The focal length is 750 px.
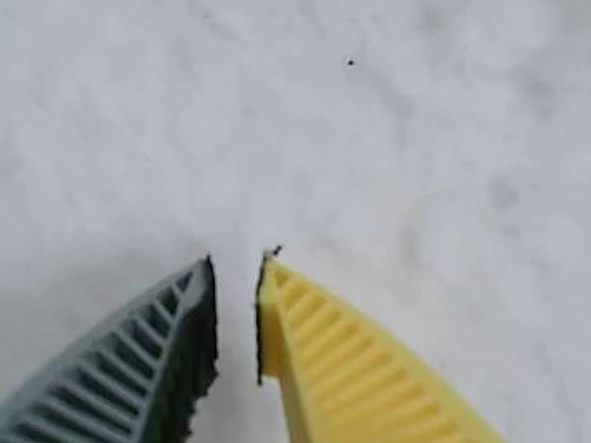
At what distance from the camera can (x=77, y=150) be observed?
0.488 ft

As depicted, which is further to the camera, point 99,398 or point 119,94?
point 119,94

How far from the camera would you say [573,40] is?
14.2 centimetres

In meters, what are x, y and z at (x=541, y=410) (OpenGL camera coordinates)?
(0.043, -0.033, -0.138)

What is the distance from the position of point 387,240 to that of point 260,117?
0.034 metres

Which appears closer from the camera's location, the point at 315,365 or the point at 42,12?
the point at 315,365

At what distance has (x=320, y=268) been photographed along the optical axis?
143 millimetres

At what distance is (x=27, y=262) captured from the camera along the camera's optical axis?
14.8 cm

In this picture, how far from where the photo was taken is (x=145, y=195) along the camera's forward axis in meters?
0.147

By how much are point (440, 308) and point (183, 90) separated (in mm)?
65

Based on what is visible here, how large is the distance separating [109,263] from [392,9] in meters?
0.075

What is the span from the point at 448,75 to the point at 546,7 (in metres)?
0.023

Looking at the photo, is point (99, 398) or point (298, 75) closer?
point (99, 398)

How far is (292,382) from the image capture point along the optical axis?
108 millimetres

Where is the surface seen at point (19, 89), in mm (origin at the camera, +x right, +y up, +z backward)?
(-57, 27, -151)

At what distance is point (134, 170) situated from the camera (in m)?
0.147

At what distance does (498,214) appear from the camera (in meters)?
0.141

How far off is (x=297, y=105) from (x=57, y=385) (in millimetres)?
72

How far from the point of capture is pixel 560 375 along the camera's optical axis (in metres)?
0.138

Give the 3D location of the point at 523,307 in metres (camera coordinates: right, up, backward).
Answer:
(0.041, -0.015, -0.139)
